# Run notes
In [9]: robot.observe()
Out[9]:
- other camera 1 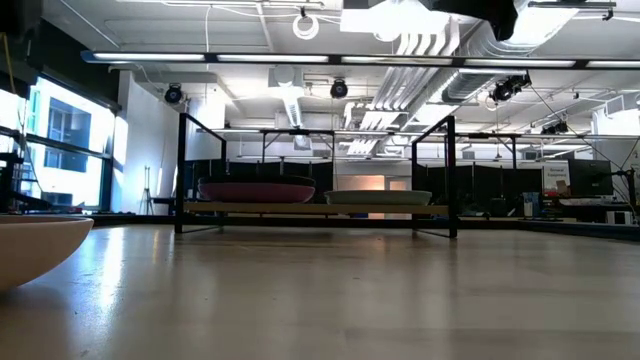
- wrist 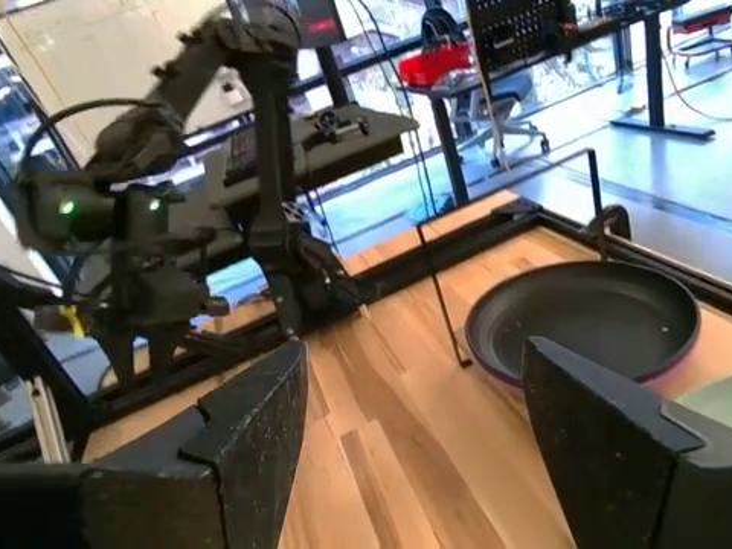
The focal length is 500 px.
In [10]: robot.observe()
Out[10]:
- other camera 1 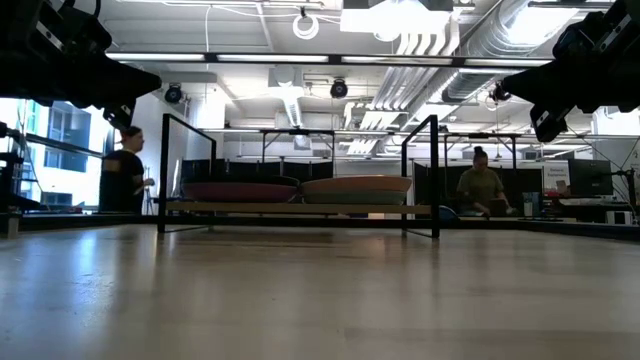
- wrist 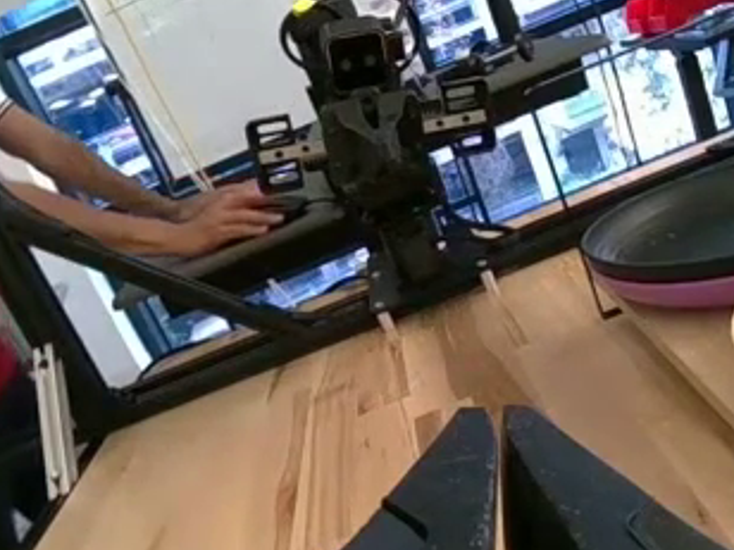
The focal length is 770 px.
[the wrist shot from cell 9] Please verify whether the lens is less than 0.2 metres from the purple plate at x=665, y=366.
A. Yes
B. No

B

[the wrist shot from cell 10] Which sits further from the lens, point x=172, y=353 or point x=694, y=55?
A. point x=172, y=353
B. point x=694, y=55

B

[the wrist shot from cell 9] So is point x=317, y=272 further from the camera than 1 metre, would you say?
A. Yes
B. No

B

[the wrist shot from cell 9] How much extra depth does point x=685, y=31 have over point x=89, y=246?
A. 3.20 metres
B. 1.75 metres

A

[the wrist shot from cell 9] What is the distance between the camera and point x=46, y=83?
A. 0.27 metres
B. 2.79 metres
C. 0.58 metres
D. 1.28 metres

B

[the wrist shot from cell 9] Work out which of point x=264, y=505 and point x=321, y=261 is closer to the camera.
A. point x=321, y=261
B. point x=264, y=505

B

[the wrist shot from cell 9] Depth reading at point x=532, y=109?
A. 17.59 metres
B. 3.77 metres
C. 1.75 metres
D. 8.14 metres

B

